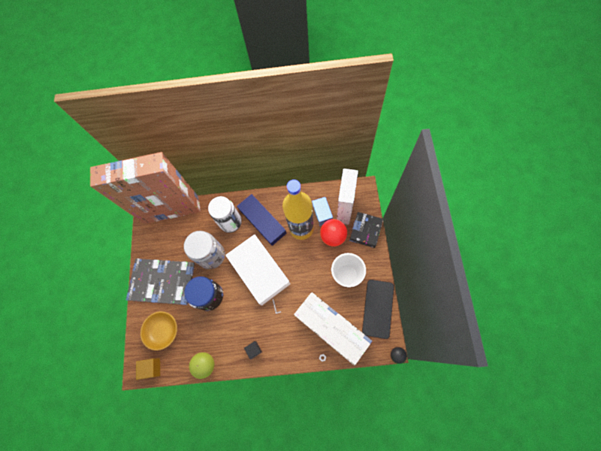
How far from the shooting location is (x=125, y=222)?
2.057 m

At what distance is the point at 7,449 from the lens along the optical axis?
67.45 inches

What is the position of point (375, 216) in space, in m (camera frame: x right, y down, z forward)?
(0.229, -0.029, 1.106)

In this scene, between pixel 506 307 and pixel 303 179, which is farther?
pixel 506 307

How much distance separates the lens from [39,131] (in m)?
2.304

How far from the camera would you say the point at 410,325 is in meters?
1.288

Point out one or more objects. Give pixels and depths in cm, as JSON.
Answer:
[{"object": "phone", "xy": [378, 309], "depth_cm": 100.7}, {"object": "cube", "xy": [148, 368], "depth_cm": 95.8}, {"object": "box", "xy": [346, 195], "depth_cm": 94.5}]

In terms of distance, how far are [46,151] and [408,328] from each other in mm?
2338

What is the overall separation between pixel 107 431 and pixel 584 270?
2456mm

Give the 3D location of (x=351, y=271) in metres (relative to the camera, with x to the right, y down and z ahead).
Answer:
(0.148, 0.135, 1.051)

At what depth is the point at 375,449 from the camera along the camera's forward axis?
161.7 cm

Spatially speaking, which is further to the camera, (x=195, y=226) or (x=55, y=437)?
(x=55, y=437)

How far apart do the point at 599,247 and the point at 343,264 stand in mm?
1613

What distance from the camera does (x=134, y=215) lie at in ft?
3.524

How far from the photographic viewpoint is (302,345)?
39.25 inches

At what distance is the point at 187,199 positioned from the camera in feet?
3.439

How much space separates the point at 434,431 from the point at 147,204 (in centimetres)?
155.5

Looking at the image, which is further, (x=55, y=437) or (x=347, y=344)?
(x=55, y=437)
